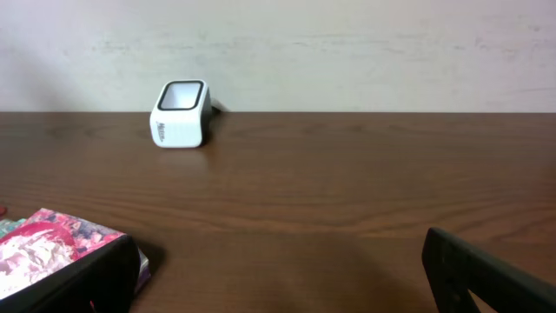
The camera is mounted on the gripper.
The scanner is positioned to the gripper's left.
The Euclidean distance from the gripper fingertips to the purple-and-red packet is two hundred twenty-six millimetres.
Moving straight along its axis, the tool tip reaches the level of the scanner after three hundred seventy-six millimetres.
